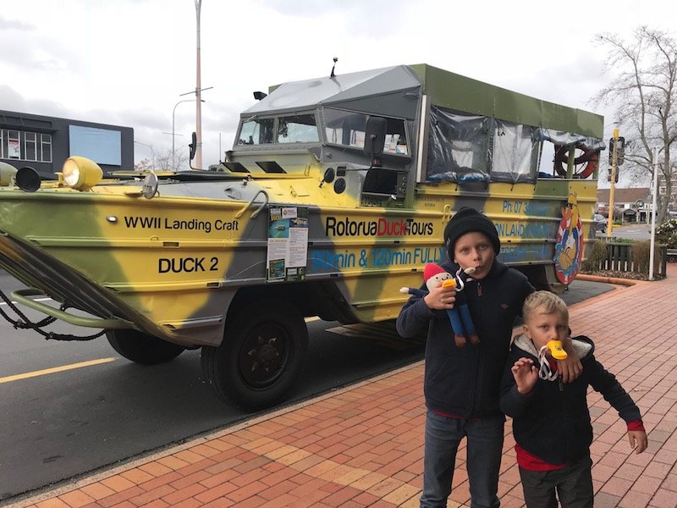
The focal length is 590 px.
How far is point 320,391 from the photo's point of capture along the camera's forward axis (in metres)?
5.00

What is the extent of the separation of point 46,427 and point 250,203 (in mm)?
2181

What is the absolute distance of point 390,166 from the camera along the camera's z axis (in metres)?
5.39

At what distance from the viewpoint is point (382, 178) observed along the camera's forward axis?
17.1ft

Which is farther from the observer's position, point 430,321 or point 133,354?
point 133,354

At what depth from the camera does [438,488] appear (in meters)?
2.35

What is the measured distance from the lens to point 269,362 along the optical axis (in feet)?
14.8

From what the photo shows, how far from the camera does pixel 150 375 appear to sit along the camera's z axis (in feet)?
17.5

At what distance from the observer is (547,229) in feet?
24.2

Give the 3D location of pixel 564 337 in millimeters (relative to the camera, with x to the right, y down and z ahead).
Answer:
(798, 295, 2072)

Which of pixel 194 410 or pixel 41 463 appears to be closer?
pixel 41 463

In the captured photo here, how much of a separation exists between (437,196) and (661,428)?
2.80 m

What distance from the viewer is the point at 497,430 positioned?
2.29 m

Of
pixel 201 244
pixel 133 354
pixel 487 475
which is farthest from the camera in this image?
pixel 133 354

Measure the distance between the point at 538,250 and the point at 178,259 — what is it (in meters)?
4.96

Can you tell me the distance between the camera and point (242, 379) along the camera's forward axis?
14.2 ft

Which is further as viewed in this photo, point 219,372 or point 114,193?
point 219,372

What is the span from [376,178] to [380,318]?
125 centimetres

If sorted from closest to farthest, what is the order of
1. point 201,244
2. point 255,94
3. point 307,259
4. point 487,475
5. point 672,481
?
point 487,475 → point 672,481 → point 201,244 → point 307,259 → point 255,94

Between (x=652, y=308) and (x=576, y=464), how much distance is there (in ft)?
25.5

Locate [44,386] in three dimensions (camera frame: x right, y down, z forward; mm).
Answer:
(-2529, 1139, 5039)

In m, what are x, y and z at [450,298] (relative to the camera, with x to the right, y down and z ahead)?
(0.40, 0.16, 2.07)

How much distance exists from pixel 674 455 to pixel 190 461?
2900mm
